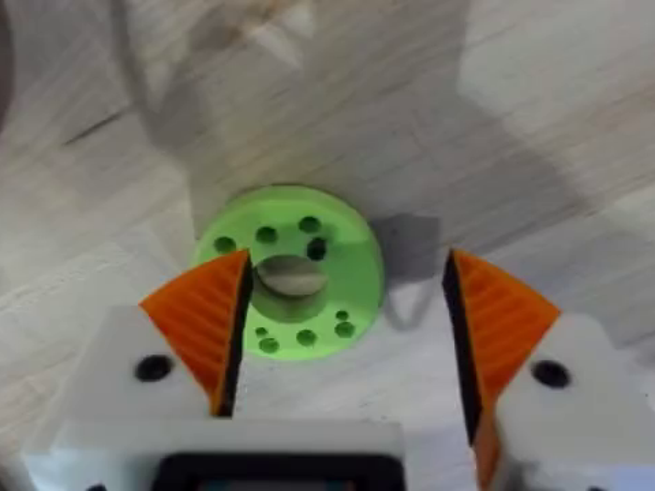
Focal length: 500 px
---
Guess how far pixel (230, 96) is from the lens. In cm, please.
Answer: 20.6 cm
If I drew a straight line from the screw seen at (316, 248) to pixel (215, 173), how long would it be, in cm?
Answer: 5.7 cm
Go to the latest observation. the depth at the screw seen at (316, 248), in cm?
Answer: 21.1 cm
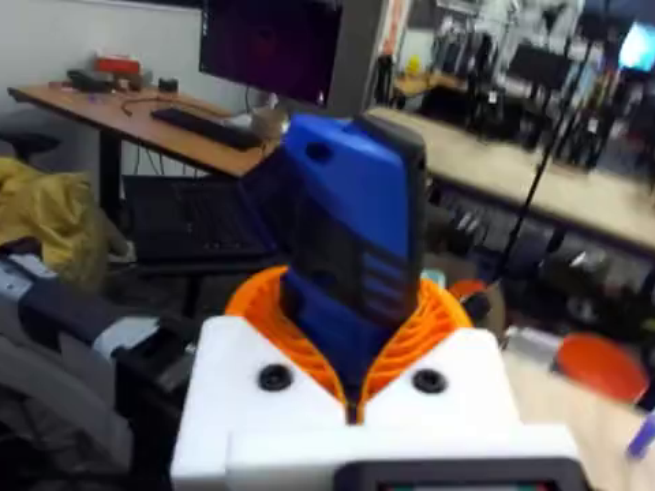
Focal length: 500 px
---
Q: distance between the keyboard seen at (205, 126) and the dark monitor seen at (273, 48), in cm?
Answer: 38.5 cm
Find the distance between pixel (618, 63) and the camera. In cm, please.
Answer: 495.8 cm
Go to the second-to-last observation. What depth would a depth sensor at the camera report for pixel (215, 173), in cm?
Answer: 22.3 cm
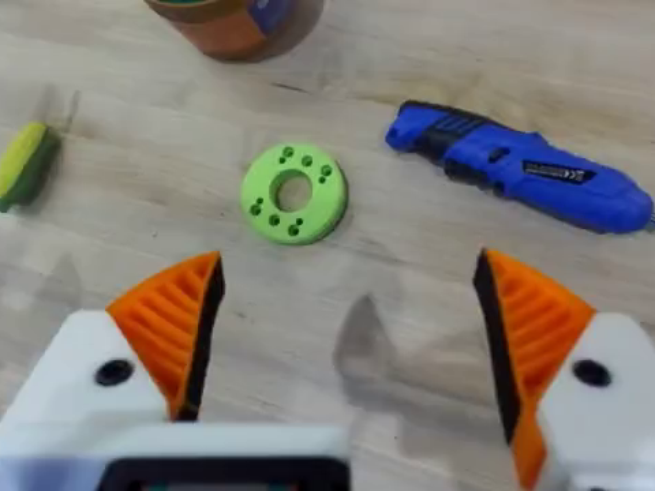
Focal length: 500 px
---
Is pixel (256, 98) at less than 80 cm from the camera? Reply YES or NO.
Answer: YES
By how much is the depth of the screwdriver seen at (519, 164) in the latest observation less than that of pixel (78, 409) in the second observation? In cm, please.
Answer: 7.3 cm
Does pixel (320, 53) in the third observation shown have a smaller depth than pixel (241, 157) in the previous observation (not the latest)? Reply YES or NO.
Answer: YES
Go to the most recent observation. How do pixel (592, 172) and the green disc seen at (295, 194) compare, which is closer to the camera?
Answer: pixel (592, 172)
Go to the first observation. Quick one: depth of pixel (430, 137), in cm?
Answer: 21.1 cm
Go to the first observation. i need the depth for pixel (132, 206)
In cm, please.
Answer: 23.3 cm
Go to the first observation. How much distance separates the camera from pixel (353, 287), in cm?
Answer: 22.5 cm
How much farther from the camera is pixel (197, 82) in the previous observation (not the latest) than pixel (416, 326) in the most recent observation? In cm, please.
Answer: 216.2 cm
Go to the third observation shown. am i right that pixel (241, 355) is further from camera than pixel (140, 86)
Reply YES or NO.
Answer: NO
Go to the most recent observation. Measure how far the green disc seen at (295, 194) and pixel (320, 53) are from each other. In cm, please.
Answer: 13.8 cm
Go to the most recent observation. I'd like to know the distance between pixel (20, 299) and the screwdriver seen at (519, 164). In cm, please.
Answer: 46.4 cm
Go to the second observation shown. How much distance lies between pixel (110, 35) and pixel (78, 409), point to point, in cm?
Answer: 202.4 cm
